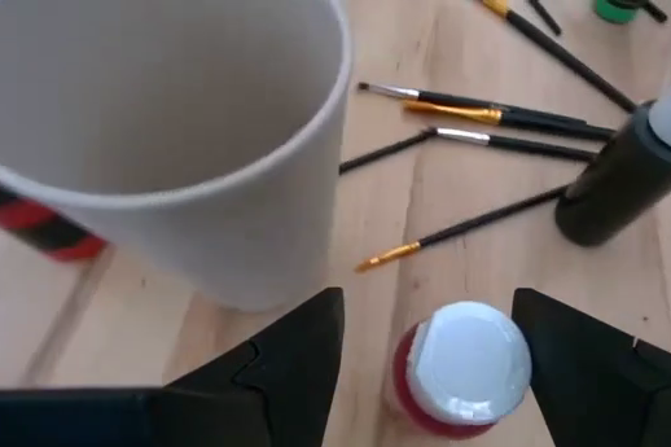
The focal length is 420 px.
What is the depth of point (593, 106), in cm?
26.8
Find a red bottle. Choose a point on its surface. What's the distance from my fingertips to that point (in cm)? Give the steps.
Where the fingertips would meet: at (432, 310), depth ≈ 11.0 cm
Red bottle: at (461, 369), depth ≈ 9.4 cm
Ahead = object depth - fingertip depth = 9.4 - 11.0 = -1.6 cm
Right of the fingertips ≈ 0.5 cm
Down from the fingertips ≈ 1.1 cm
Straight-line distance = √(ahead² + right² + down²) = √((-1.6)² + 0.5² + 1.1²) = 2.0 cm
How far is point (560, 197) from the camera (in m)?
0.23
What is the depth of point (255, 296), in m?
0.16
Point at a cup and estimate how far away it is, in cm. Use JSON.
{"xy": [157, 144], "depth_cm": 14.8}
